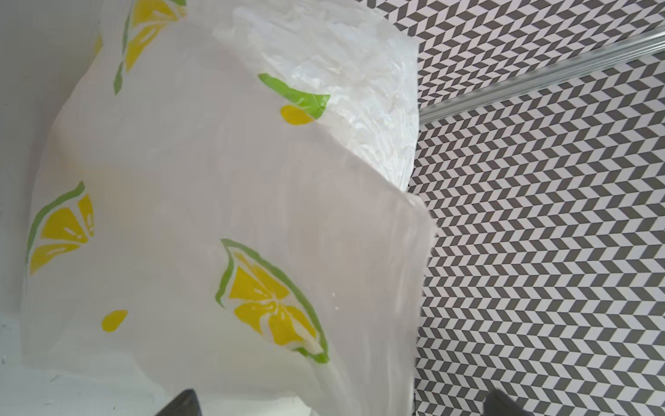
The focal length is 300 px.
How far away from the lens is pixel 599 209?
2.084ft

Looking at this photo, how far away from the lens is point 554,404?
615mm

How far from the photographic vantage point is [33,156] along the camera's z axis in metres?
0.23

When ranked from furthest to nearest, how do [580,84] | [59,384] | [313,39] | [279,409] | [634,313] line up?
[580,84], [634,313], [279,409], [59,384], [313,39]

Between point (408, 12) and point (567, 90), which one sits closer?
point (408, 12)

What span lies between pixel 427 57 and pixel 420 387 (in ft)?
2.52

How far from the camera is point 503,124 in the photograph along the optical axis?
771 millimetres

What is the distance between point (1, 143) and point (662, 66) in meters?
1.02

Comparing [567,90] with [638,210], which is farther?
[567,90]

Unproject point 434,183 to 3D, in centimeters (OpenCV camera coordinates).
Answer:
(28.5, -6.1, 83.7)

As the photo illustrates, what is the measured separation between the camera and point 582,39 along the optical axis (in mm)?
639

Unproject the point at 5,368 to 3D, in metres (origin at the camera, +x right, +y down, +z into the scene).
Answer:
(-0.234, 0.107, 0.201)

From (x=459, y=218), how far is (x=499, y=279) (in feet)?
0.54

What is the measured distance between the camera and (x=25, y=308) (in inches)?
8.10

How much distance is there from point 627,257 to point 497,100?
1.415 feet

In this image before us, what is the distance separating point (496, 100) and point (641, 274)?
1.535 feet

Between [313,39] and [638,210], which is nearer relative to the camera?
[313,39]

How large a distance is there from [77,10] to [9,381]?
0.938ft

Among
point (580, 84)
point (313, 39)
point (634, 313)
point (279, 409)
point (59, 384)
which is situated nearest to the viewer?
point (313, 39)

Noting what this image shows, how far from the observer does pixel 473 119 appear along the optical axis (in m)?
0.81

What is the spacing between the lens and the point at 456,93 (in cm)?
80.9

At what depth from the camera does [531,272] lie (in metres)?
0.68

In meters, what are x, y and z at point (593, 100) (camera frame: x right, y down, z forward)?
(0.577, -0.222, 0.679)
